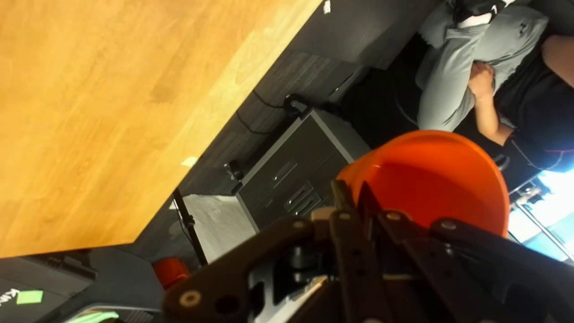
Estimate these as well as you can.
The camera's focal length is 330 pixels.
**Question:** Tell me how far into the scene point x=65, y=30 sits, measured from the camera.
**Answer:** Close to 0.321 m.

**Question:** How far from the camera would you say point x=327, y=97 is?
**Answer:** 2.066 m.

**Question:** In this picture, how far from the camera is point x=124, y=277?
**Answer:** Roughly 2.027 m.

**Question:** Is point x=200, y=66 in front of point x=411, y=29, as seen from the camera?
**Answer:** yes

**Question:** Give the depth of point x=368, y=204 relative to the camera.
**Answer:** Roughly 0.141 m.

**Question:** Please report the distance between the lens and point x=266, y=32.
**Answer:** I'd estimate 0.458 m.

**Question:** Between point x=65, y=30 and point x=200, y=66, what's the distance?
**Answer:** Just about 0.157 m.

